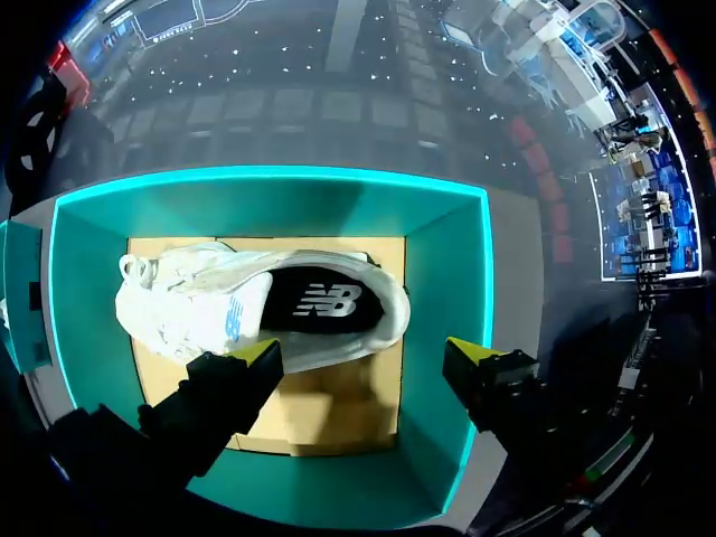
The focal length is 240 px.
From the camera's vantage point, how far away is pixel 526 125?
0.37 m

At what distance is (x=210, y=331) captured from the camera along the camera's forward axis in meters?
0.12

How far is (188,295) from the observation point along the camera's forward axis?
0.12 m

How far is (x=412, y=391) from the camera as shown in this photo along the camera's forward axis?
222 mm

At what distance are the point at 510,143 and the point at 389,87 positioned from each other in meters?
0.25

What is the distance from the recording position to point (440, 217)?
184 millimetres

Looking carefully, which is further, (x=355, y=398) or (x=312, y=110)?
(x=312, y=110)

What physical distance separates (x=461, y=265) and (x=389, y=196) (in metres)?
0.07

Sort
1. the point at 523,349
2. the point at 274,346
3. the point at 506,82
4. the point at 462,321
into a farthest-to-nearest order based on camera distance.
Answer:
the point at 506,82, the point at 523,349, the point at 462,321, the point at 274,346

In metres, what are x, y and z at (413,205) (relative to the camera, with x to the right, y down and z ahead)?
(0.036, -0.036, 0.156)

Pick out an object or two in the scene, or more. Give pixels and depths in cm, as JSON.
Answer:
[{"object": "shoe", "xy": [247, 308], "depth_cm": 12.0}]

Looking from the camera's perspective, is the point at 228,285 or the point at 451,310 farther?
the point at 451,310

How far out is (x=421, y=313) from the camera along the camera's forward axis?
0.717 ft

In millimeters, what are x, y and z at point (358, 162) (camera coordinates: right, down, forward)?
(-2, -116, 273)

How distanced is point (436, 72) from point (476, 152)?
0.605ft

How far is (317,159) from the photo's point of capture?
0.26m

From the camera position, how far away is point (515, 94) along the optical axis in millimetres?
379

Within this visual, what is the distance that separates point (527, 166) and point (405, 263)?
338mm
